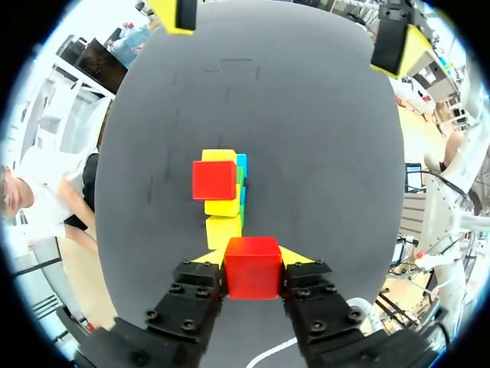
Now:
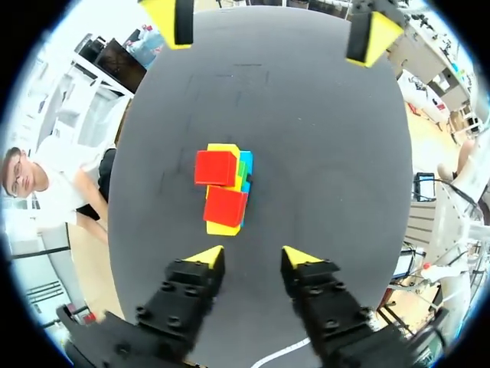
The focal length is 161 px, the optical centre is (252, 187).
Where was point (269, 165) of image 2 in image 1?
[264, 165]
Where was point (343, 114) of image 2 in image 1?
[336, 111]
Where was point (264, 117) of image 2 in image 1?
[256, 115]
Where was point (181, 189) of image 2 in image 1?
[172, 194]
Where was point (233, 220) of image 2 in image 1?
moved
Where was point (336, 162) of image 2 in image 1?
[330, 160]
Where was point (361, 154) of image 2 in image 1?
[354, 151]
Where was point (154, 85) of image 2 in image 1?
[137, 83]
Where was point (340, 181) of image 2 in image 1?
[334, 179]
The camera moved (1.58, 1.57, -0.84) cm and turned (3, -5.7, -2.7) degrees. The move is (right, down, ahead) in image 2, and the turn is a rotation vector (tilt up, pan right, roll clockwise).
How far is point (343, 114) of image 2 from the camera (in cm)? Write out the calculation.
Match in image 1: (336, 111)
Lens distortion: too large to triangulate
Estimated depth ≈ 23.8 cm
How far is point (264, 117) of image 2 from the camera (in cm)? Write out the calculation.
Match in image 1: (256, 115)
Lens distortion: too large to triangulate
Estimated depth ≈ 25.2 cm
